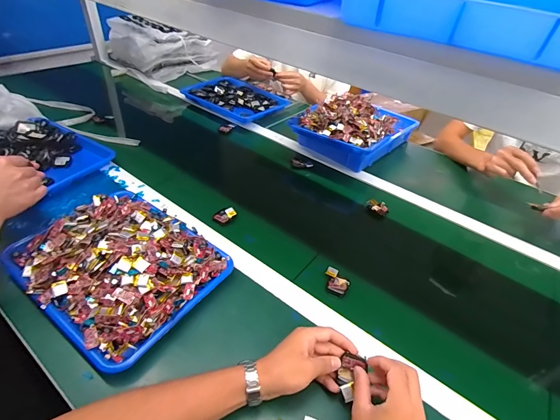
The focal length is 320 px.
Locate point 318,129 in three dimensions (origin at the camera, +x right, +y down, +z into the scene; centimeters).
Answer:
(9.9, -20.7, 80.8)

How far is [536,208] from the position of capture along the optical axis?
2.320 ft

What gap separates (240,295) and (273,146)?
0.542m

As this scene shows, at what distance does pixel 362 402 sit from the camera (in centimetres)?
36.9

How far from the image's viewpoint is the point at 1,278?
512mm

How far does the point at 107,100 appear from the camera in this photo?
1360 millimetres

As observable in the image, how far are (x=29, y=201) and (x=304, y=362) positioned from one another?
1.608 ft

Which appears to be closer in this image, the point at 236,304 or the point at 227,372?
the point at 227,372

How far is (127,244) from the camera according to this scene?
502 mm

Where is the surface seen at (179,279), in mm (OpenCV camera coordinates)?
(-162, 113, 508)

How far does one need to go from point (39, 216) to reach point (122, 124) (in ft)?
3.035

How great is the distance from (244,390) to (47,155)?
71.1 cm

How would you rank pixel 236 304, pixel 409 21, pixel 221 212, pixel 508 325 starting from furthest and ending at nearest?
pixel 508 325, pixel 221 212, pixel 236 304, pixel 409 21

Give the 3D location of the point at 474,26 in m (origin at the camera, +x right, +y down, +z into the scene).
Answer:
(0.145, -0.137, 0.236)

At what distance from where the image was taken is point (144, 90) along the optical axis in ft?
3.797

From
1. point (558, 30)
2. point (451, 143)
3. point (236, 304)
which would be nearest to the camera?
point (558, 30)

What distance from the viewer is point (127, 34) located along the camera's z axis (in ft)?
3.765

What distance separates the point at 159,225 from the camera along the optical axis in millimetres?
561

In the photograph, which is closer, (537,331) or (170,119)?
(537,331)

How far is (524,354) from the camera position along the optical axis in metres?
1.008

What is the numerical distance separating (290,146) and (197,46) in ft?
2.184

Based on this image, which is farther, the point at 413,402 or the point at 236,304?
the point at 236,304

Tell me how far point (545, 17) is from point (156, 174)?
28.52 inches
